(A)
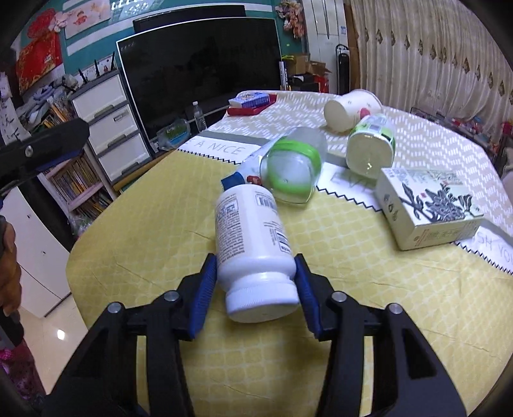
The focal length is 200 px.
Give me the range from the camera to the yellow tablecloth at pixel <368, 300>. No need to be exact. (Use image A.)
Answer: The range from the camera to the yellow tablecloth at pixel <368, 300> is 11 cm.
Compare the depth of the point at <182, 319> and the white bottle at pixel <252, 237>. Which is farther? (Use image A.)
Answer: Of the point at <182, 319> and the white bottle at pixel <252, 237>, the one sitting further away is the white bottle at pixel <252, 237>.
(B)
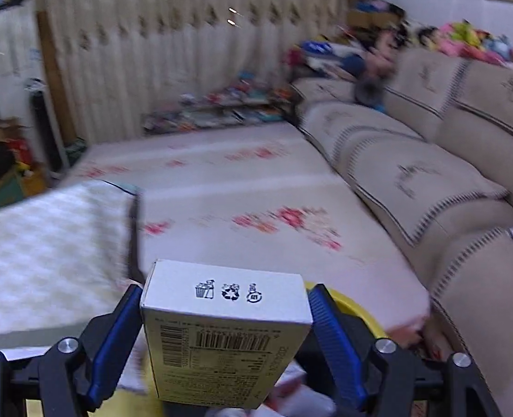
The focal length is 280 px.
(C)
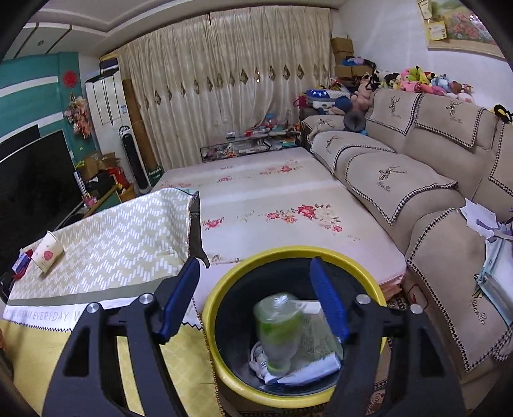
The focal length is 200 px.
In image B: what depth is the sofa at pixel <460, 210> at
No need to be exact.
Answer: Looking through the camera, the sofa at pixel <460, 210> is about 75 cm away.
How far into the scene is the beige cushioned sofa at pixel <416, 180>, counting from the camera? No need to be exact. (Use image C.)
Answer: Along the camera's viewing axis, the beige cushioned sofa at pixel <416, 180> is 73 cm out.
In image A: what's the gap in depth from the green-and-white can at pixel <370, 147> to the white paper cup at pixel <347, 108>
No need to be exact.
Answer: Seen from the camera, the white paper cup at pixel <347, 108> lies further off than the green-and-white can at pixel <370, 147> by about 8 cm.
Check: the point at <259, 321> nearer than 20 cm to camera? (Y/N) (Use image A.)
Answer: Y
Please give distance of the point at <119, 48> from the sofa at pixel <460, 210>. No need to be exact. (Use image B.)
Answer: The vector from the point at <119, 48> to the sofa at pixel <460, 210> has a length of 276 cm.
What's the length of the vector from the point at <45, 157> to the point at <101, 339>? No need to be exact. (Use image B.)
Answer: The segment joining the point at <45, 157> and the point at <101, 339> has a length of 256 cm.
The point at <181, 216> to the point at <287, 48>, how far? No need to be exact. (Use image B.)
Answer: Going straight from the point at <181, 216> to the point at <287, 48> covers 205 cm.
